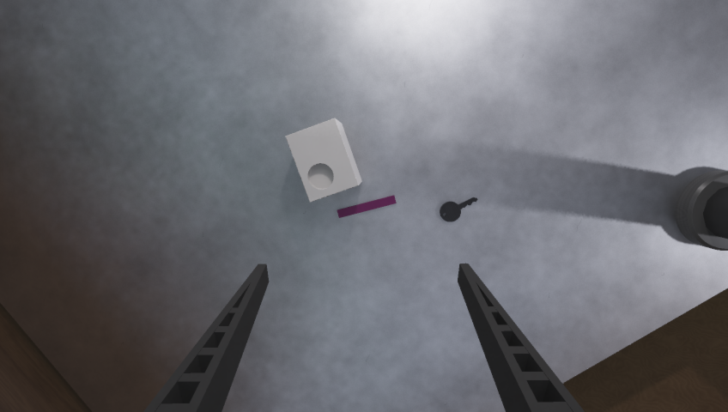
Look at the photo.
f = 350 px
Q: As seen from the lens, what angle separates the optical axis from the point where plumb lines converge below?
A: About 9 deg
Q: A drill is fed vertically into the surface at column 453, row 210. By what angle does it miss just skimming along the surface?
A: About 90 deg
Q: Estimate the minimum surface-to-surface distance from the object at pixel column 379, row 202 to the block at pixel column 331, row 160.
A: About 2.3 centimeters
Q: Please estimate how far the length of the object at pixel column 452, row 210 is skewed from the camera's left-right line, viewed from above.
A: About 45 deg
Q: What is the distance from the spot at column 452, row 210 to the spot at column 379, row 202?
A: About 8.8 centimeters
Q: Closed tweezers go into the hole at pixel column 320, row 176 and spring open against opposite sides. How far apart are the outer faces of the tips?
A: About 2.7 centimeters
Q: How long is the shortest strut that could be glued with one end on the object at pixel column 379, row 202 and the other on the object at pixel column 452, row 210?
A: About 5.3 centimeters
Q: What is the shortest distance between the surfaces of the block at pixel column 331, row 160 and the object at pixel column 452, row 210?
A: About 10.0 centimeters
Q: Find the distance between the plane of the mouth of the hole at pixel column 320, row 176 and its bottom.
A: About 1.0 centimeters
